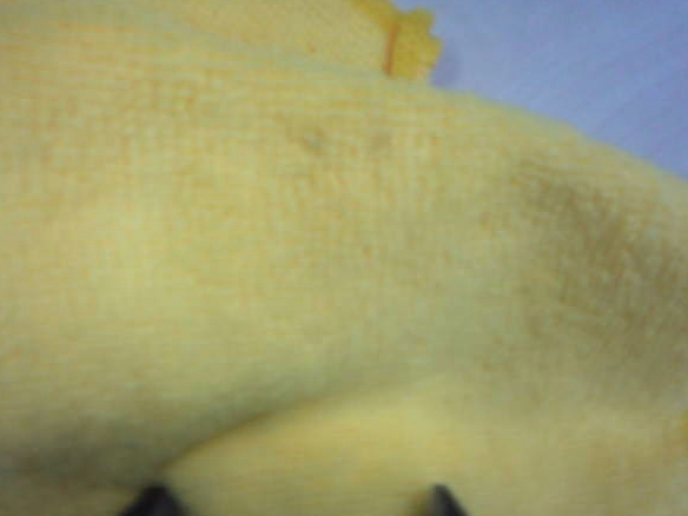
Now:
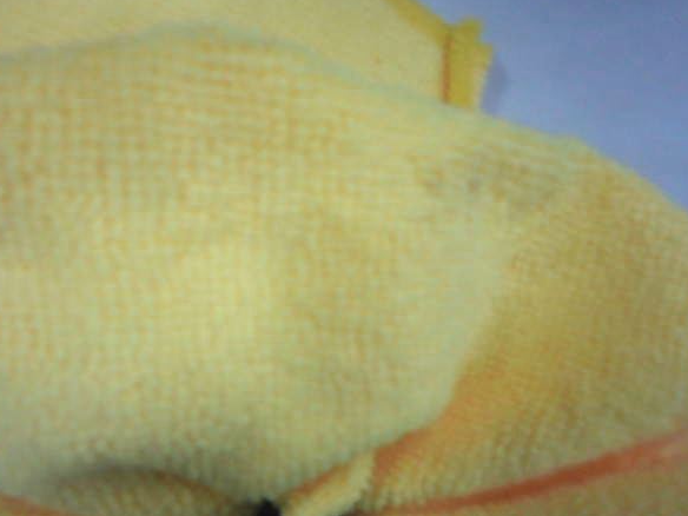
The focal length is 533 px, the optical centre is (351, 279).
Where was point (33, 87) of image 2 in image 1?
out of view
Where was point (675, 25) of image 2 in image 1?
out of view
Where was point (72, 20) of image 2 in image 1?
out of view
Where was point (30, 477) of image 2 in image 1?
out of view
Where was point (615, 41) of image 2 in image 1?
out of view
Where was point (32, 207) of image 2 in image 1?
out of view
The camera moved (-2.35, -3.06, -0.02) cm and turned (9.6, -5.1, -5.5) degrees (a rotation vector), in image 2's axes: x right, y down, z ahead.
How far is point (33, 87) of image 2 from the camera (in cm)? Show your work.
Same point in image 1: out of view, so can't triangulate
Depth by eye ≈ 7.5 cm
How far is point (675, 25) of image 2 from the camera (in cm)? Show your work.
Same point in image 1: out of view, so can't triangulate
Depth by eye ≈ 14.3 cm
